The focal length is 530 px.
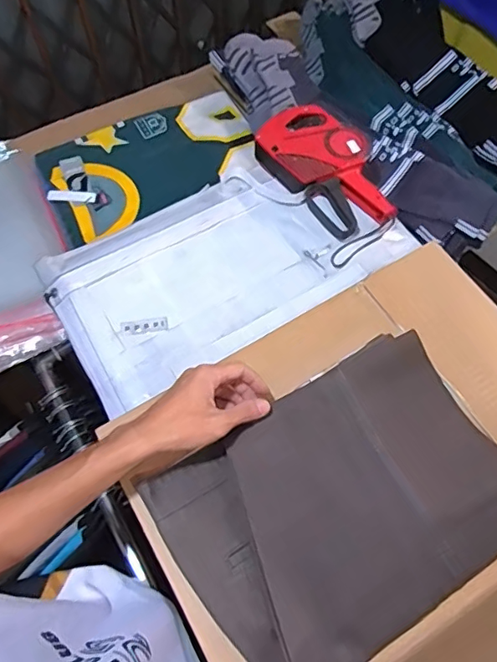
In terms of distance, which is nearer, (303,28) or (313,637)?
(313,637)

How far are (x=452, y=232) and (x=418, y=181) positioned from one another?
0.325 feet

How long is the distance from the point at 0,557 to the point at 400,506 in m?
0.372

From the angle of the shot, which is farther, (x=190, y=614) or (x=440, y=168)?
(x=440, y=168)

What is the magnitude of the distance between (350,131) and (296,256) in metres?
0.211

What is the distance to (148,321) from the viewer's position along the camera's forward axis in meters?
0.686

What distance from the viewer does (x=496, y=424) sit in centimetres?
64.9

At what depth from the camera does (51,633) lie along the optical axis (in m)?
0.390

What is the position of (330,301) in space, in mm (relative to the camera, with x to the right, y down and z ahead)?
(107, -39, 697)

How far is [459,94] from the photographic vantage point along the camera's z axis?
0.943 metres

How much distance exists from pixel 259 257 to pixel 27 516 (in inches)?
16.91

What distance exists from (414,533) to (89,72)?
5.981 ft

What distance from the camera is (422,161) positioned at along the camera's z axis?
0.858m

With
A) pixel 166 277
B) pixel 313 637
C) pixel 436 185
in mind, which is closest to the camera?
pixel 313 637

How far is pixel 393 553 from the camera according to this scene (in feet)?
1.689

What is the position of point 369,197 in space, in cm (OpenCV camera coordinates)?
(16.9, -18.6, 74.2)

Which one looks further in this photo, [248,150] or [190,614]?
[248,150]

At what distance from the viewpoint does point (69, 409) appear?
0.795m

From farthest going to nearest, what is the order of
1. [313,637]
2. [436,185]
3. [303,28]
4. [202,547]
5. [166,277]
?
[303,28] → [436,185] → [166,277] → [202,547] → [313,637]

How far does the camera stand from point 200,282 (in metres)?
0.715

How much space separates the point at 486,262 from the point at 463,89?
0.877 meters

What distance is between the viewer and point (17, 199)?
2.956ft

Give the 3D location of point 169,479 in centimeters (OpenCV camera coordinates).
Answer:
(-8.6, 16.2, 58.0)
